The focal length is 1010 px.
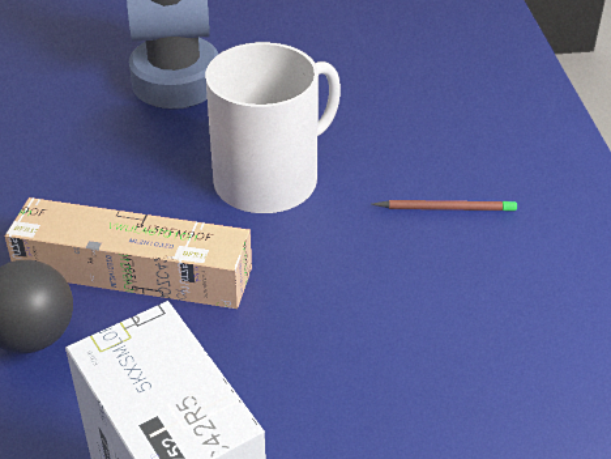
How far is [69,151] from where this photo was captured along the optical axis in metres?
0.917

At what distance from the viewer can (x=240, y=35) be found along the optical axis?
1.057 meters

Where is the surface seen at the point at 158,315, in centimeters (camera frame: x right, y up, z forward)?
(-8.1, -4.7, 56.5)

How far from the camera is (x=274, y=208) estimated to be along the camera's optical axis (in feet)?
2.804

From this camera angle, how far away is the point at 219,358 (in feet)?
2.440

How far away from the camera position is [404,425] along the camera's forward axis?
70.1cm

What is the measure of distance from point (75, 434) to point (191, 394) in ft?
0.669

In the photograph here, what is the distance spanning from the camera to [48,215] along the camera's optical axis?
792 mm

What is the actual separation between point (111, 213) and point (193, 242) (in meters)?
0.074

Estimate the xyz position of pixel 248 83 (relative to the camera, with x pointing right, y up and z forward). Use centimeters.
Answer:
(-4.9, 12.6, 86.8)

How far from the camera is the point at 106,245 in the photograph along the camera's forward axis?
2.518 feet

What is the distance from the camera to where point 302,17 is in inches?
42.68

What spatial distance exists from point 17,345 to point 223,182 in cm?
22.5
